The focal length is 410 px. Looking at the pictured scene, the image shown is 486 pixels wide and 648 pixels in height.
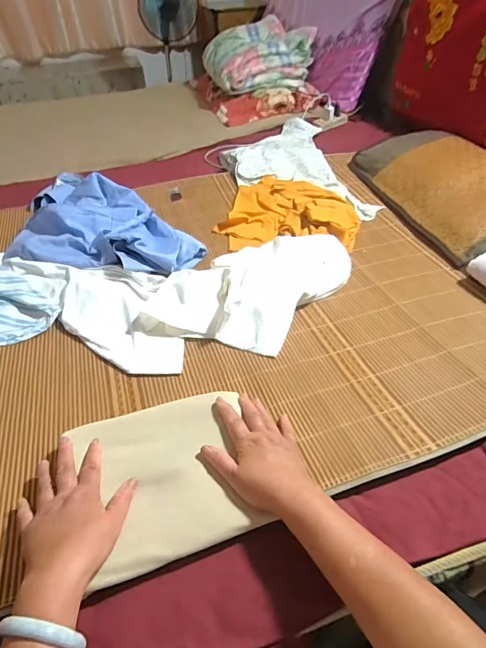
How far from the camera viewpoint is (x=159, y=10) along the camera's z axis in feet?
6.56

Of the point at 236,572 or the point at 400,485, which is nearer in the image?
the point at 236,572

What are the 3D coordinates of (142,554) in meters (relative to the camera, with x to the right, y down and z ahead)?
(-0.105, 0.243, 0.431)

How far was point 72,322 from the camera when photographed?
73.9cm

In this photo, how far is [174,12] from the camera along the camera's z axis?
6.586 feet

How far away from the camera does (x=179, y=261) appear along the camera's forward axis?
0.90 m

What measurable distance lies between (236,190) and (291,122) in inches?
18.98

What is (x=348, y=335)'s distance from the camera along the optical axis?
0.72 metres

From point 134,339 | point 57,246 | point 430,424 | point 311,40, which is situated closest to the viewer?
point 430,424

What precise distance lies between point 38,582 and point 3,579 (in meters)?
0.11

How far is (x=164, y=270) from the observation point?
86.3cm

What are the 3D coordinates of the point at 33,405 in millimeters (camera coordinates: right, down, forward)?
(-318, 124, 620)

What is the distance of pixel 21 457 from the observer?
55.7cm

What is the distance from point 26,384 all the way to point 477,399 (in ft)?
2.23

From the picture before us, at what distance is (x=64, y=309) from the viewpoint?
0.76 m

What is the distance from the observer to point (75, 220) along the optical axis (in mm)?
942

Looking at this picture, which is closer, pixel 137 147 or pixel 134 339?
pixel 134 339

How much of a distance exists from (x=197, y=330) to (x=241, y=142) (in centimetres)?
92.9

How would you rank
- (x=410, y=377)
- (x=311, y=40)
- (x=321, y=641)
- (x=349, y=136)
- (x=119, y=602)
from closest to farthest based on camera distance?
(x=119, y=602)
(x=321, y=641)
(x=410, y=377)
(x=349, y=136)
(x=311, y=40)

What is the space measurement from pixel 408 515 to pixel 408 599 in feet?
0.52

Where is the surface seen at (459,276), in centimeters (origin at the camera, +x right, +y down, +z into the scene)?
(44.4, -9.7, 83.9)

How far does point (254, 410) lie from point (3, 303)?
1.823 ft

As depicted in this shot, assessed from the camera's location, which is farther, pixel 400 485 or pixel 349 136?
pixel 349 136
